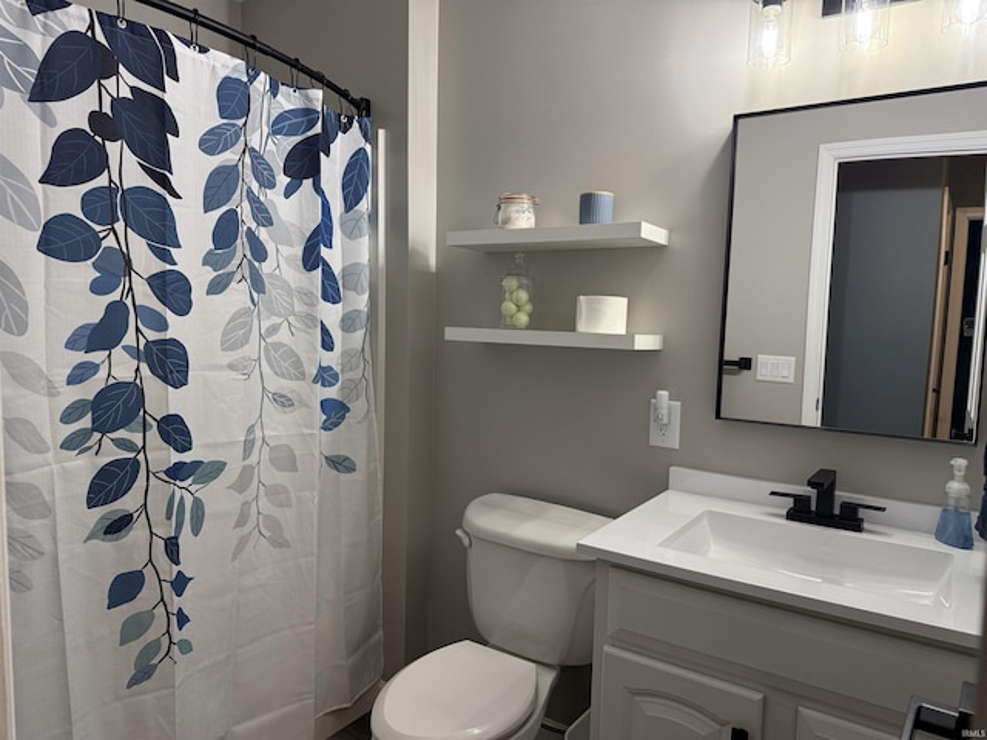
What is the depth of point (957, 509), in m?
1.409
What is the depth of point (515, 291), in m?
1.981
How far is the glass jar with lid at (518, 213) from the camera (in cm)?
190.9
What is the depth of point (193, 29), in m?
1.580
